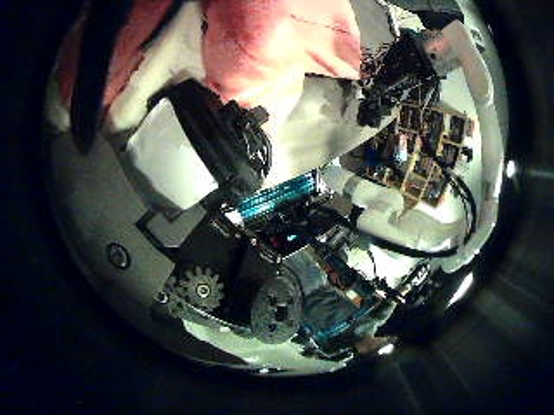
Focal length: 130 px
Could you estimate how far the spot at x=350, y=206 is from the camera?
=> It's roughly 245.1 cm from the lens.
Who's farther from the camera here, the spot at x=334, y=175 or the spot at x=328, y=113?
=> The spot at x=334, y=175 is further away.
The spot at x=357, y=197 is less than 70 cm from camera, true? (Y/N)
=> Y.
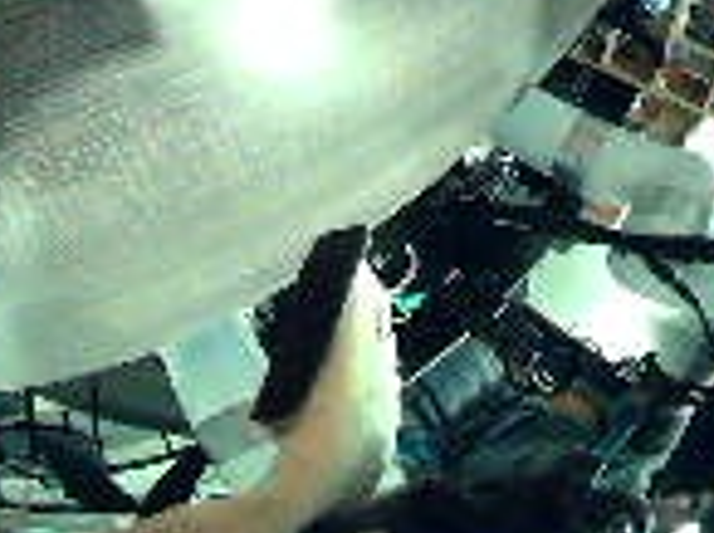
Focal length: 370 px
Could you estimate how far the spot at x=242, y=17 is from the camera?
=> It's roughly 10.5 cm from the lens.
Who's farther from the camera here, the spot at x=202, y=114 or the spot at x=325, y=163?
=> The spot at x=325, y=163 is further away.
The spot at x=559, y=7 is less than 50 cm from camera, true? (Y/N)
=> Y.
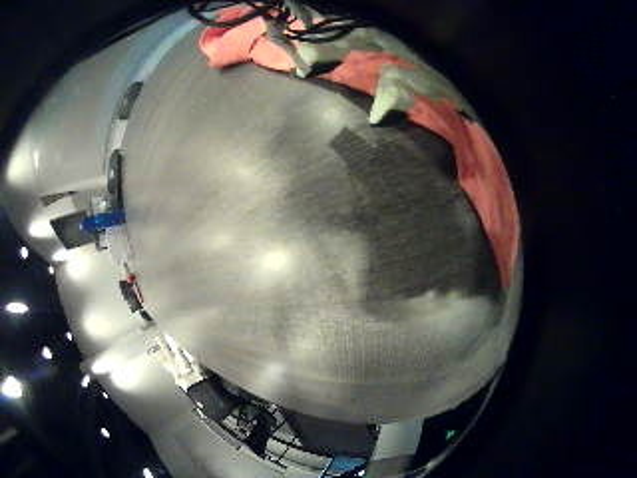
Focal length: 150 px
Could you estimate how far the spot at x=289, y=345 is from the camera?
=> It's roughly 13.0 cm from the lens.
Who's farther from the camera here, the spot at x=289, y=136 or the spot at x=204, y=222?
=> The spot at x=204, y=222 is further away.
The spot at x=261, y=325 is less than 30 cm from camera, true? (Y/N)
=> Y.
